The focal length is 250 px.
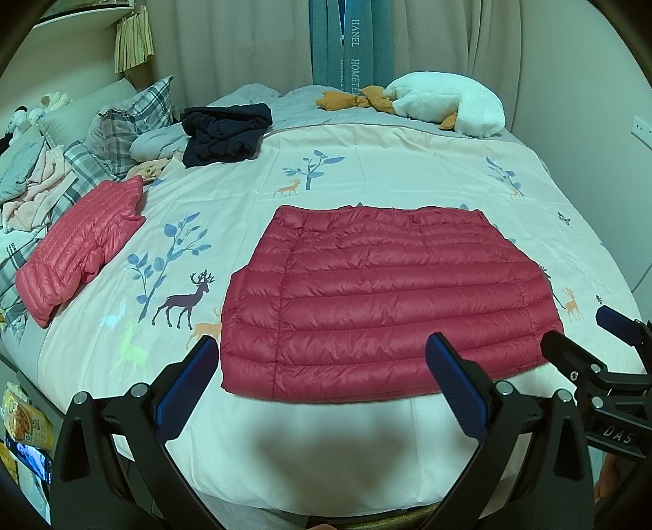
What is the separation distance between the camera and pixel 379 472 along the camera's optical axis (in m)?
0.184

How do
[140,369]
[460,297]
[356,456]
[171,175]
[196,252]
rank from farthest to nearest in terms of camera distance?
[171,175] → [196,252] → [140,369] → [460,297] → [356,456]

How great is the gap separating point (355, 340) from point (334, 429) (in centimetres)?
10.2

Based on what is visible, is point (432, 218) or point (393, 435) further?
point (432, 218)

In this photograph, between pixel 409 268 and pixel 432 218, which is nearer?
pixel 409 268

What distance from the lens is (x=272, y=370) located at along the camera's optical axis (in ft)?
0.747

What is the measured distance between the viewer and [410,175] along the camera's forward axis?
1.929 ft

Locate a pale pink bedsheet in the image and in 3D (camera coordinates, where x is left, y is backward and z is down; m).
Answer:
[408,163], at (-0.238, -0.635, -0.283)

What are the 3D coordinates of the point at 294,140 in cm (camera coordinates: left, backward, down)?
(8.9, -71.8, -39.2)

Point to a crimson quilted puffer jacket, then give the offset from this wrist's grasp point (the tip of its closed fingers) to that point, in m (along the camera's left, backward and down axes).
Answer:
(387, 302), offset (-0.064, -0.112, 0.002)

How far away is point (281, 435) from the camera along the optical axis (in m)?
0.217

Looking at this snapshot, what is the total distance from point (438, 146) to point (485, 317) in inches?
26.02

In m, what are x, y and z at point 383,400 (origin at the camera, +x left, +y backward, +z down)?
(-0.065, -0.240, 0.148)

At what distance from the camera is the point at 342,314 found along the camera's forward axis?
24.3 cm

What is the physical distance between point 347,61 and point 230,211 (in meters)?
1.219

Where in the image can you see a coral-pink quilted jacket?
(82, 253)

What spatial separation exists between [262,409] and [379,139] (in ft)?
2.477

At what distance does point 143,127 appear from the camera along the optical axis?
80.4 centimetres

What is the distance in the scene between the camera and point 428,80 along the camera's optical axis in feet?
2.253

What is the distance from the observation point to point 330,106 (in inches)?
35.34
